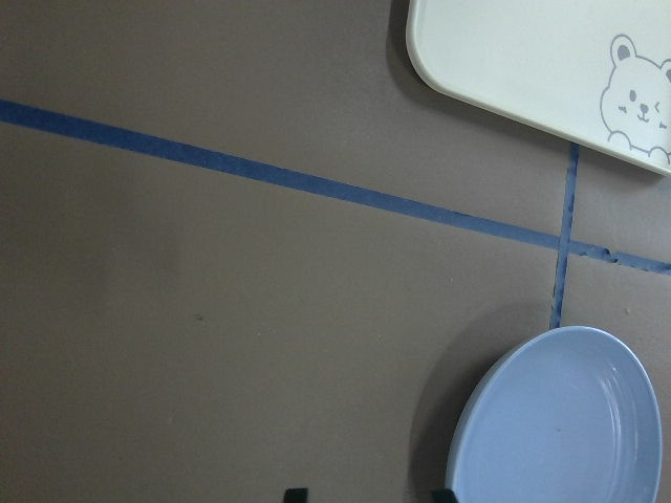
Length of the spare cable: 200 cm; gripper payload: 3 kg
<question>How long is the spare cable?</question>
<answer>200 cm</answer>
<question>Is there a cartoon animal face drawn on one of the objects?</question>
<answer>Yes, there is.</answer>
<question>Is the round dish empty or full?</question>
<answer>It looks empty.</answer>
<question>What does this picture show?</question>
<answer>It shows a brownish surface marked with blue tape lines, with a white tray with a bear drawing at the top right and a plain light-coloured round dish at the bottom right.</answer>
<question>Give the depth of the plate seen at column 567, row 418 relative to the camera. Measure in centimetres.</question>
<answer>approx. 35.7 cm</answer>
